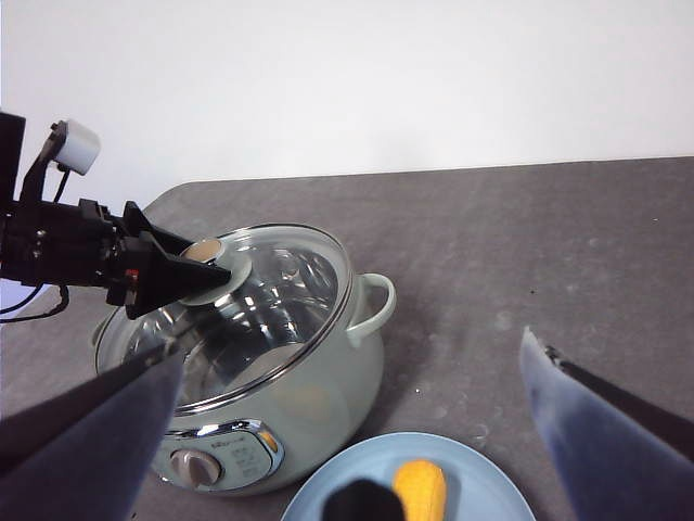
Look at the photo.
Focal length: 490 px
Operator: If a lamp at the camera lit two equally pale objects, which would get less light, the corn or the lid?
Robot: the lid
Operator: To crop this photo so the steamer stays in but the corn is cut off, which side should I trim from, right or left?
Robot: right
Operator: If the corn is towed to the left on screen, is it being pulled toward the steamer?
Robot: yes
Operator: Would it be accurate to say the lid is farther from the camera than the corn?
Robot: yes
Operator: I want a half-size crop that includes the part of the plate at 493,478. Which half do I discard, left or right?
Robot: left
